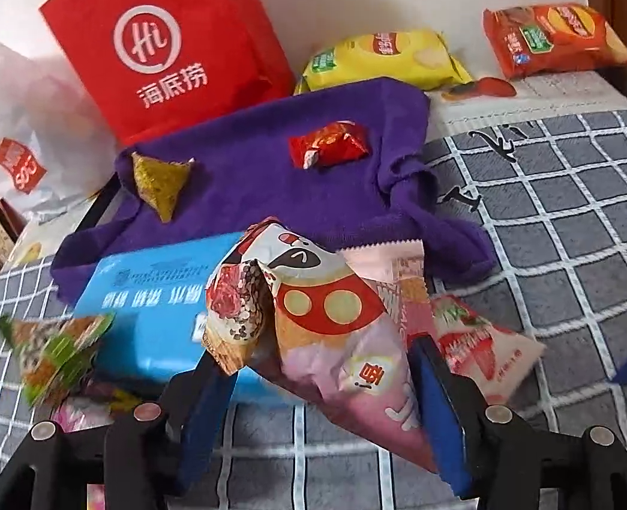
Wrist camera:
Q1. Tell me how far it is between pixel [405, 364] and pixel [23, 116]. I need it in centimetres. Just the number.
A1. 50.8

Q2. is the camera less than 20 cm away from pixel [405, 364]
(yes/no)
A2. yes

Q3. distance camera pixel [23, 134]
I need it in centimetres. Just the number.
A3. 35.6

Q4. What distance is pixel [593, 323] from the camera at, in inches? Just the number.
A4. 6.0

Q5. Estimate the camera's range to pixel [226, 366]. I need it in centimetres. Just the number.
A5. 9.5

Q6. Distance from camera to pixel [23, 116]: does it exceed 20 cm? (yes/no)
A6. yes

